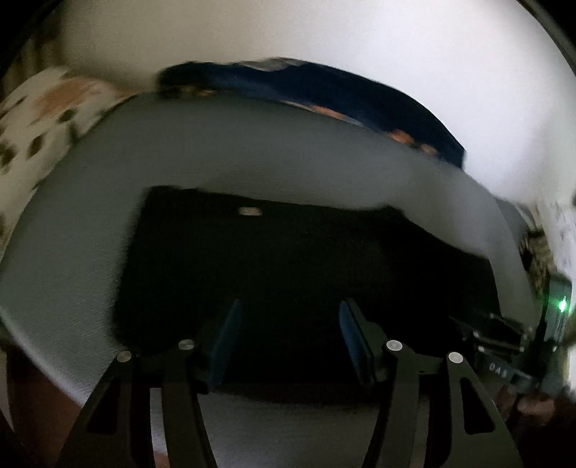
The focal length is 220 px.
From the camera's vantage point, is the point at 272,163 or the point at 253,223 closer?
the point at 253,223

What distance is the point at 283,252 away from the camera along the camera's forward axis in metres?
0.219

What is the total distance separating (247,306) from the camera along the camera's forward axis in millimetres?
185

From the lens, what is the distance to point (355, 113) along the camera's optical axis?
1.333 ft

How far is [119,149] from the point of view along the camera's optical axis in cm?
26.8

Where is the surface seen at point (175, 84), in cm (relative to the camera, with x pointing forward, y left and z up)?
(35.4, 25.2, 35.8)

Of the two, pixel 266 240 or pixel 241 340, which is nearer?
pixel 241 340

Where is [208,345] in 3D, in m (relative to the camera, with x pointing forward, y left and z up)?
(0.077, 0.032, -0.040)

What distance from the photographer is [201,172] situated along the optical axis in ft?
0.884

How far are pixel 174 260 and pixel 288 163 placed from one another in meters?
0.210

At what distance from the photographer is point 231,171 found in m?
0.280

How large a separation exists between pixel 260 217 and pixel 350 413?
0.705ft

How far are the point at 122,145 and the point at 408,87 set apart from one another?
0.652m

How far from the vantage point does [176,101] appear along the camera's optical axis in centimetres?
37.5

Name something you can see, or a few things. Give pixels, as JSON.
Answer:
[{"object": "green light", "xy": [562, 306]}]

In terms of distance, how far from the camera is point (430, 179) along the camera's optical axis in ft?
1.320

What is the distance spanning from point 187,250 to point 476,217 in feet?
1.908

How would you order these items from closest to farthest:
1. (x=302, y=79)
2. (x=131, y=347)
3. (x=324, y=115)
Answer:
(x=131, y=347)
(x=302, y=79)
(x=324, y=115)
